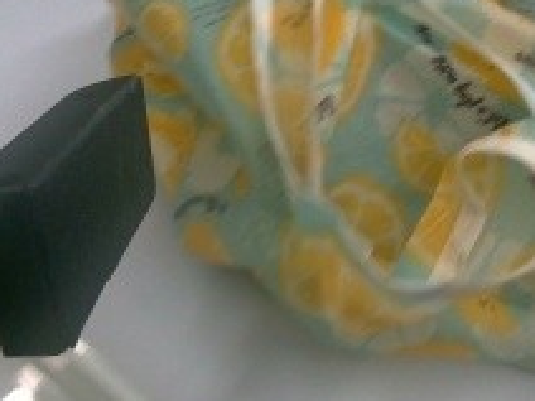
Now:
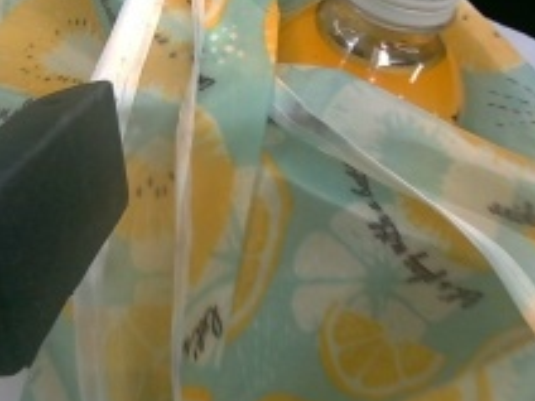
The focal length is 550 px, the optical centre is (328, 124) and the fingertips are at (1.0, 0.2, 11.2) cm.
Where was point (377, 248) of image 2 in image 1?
[436, 78]
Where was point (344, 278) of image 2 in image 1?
[412, 100]
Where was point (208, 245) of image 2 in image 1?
[327, 62]
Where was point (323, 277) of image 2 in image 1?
[398, 97]
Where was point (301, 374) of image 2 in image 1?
[379, 165]
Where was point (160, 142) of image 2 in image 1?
out of view
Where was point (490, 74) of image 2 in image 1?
out of view
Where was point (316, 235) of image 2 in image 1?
[395, 65]
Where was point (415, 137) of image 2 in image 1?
[465, 3]
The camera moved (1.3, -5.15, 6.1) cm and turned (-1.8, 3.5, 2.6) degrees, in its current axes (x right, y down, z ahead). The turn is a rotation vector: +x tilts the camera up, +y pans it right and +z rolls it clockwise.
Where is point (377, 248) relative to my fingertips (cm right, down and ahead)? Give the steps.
Same point in image 1: (436, 78)
Lens distortion: small
Without the rotation = (436, 78) rotated by (1.8, -3.5, -2.6) degrees = (399, 57)
Shift in y = 57 − 248 = -191 px
Pixels from centre = 57 − 124 = -67 px
Depth = (focal length × move down − pixels from centre × move ahead) ÷ shift = (550 × (-5.15) − (-67) × 6.1) ÷ (-191) = (-2832.5 − (-408.7)) ÷ (-191) = -2423.8 ÷ (-191) = 12.7 cm
Right of the camera = (x − centre x) × depth ÷ focal length = (377 − 328) × 12.7 ÷ 550 = 1.1 cm
Down from the camera = (y − centre y) × depth ÷ focal length = (248 − 124) × 12.7 ÷ 550 = 2.9 cm
From the fingertips = (right, down, depth) − fingertips = (1.1, 2.9, 12.7) − (1.0, 0.2, 11.2) = (0.1, 2.7, 1.5) cm
Is that point where the fingertips would close? no
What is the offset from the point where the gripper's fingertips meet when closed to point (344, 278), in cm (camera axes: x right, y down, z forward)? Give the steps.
Same point in image 1: (412, 100)
Lens distortion: small
Without the rotation = (412, 100) rotated by (1.8, -3.5, -2.6) degrees = (376, 80)
Shift in y = 80 − 278 = -198 px
Pixels from centre = 80 − 124 = -44 px
Depth = (focal length × move down − pixels from centre × move ahead) ÷ shift = (550 × (-5.15) − (-44) × 6.1) ÷ (-198) = (-2832.5 − (-268.4)) ÷ (-198) = -2564.1 ÷ (-198) = 12.9 cm
Right of the camera = (x − centre x) × depth ÷ focal length = (344 − 328) × 12.9 ÷ 550 = 0.4 cm
Down from the camera = (y − centre y) × depth ÷ focal length = (278 − 124) × 12.9 ÷ 550 = 3.6 cm
From the fingertips = (right, down, depth) − fingertips = (0.4, 3.6, 12.9) − (1.0, 0.2, 11.2) = (-0.6, 3.4, 1.7) cm
Is that point where the fingertips would close? no
